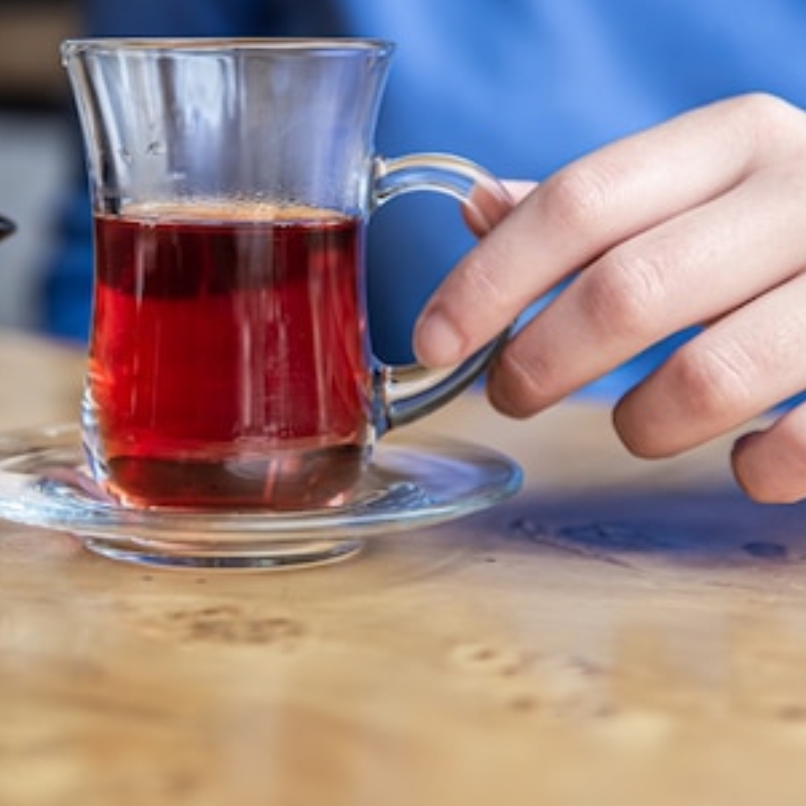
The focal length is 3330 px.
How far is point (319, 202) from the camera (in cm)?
65.1
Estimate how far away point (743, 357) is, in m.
0.637
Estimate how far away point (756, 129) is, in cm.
65.8
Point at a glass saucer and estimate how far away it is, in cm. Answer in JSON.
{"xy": [215, 536], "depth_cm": 61.3}
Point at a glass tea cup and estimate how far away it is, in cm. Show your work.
Location: (245, 269)
Edges: (239, 38), (250, 510)
Size in the image = sqrt((250 - 239)^2 + (510 - 38)^2) = 472 px
Physical size: about 9.1 cm
Depth = focal length * physical size / size in the image = 3330 * 9.1 / 472 = 64.2 cm
